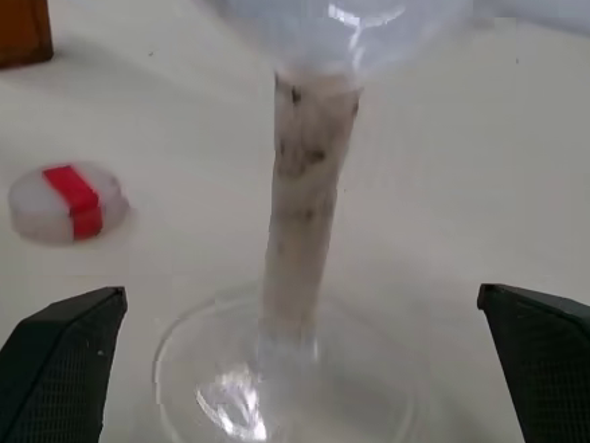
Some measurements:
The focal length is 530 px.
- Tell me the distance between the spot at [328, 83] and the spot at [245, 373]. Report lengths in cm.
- 8.2 cm.
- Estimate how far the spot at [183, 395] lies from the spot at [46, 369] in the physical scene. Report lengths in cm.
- 7.3 cm.
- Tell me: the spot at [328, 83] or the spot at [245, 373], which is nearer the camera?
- The spot at [328, 83].
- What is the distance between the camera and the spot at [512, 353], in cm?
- 9.4 cm.
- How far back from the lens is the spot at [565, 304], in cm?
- 8.7 cm.
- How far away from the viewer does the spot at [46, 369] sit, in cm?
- 6.3 cm.
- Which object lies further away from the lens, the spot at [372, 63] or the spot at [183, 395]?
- The spot at [183, 395].
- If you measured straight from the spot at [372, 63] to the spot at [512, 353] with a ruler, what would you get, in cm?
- 5.6 cm.
